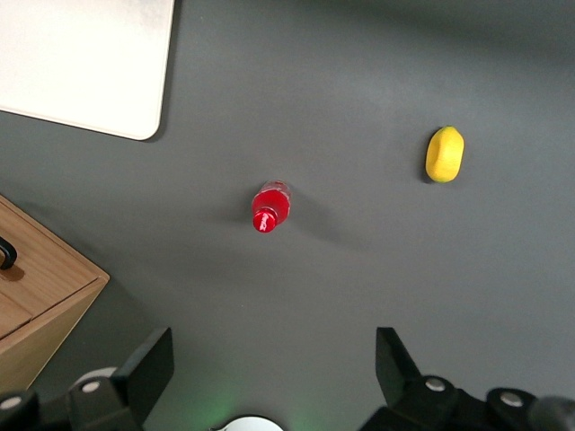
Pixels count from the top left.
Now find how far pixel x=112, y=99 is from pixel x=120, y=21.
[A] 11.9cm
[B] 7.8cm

A

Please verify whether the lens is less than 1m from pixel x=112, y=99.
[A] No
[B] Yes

B

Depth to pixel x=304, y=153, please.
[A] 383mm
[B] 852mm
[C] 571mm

C

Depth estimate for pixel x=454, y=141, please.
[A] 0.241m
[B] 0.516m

B

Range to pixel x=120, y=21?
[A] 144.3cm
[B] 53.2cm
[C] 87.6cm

B

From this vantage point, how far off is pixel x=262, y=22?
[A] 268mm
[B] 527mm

B

